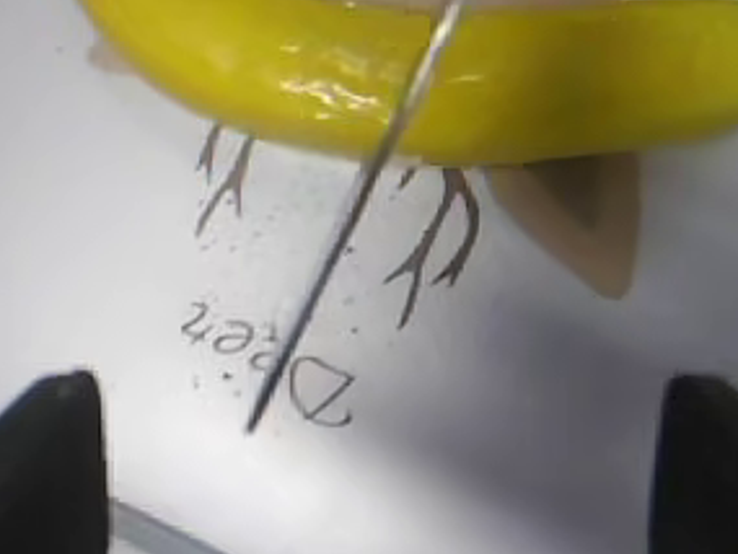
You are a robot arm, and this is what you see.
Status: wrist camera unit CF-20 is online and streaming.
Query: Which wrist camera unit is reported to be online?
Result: The wrist camera unit reported to be online is CF-20.
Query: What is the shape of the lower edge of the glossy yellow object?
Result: The lower edge of the glossy yellow object is curved.
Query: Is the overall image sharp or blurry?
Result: Blurry
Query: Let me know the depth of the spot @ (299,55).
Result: 26.8 centimeters
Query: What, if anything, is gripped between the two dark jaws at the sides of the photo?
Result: Nothing visible
